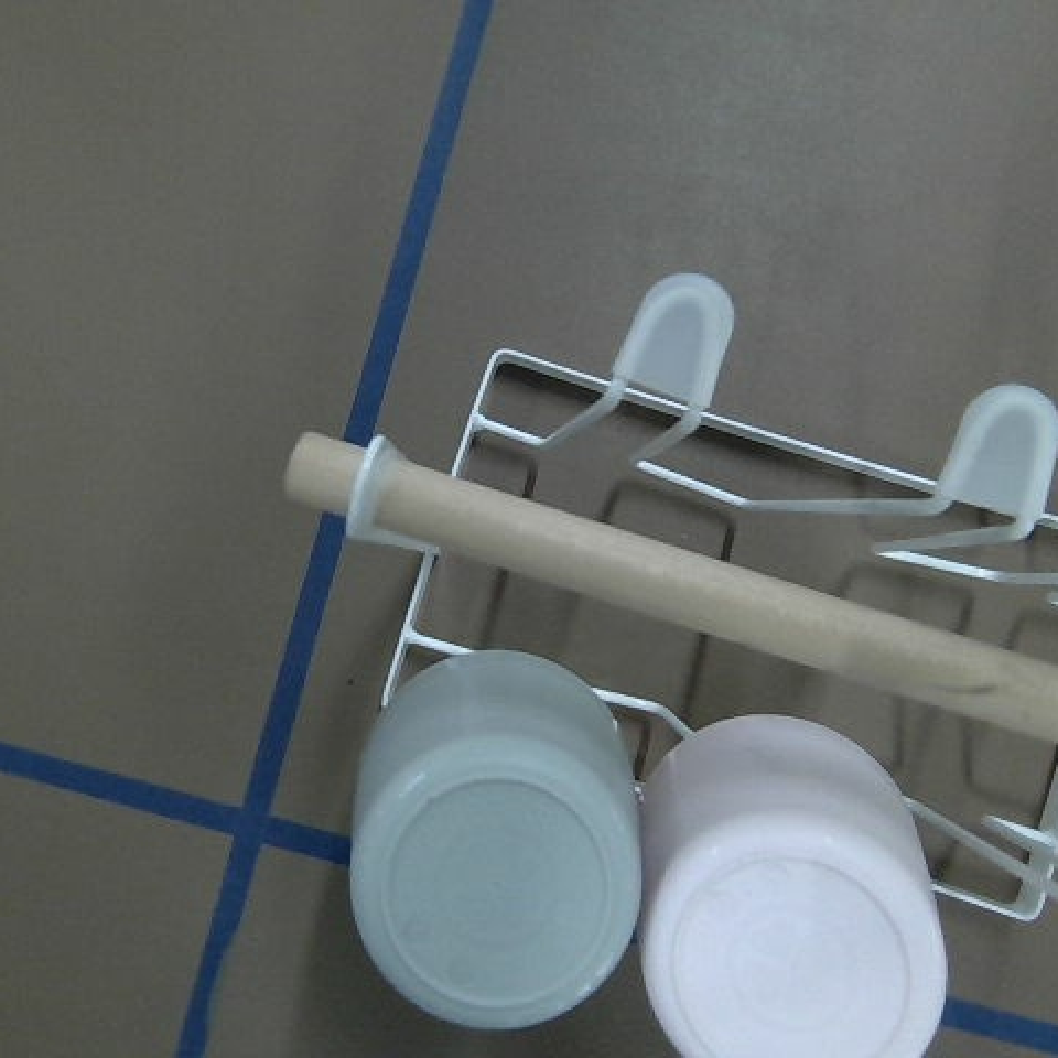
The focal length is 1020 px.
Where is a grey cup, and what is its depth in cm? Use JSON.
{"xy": [494, 871], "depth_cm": 19.7}
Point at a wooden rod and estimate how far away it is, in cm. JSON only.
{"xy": [726, 598], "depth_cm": 18.5}
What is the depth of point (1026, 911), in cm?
34.3
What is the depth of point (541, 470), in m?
0.359
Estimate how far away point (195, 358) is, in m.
0.367
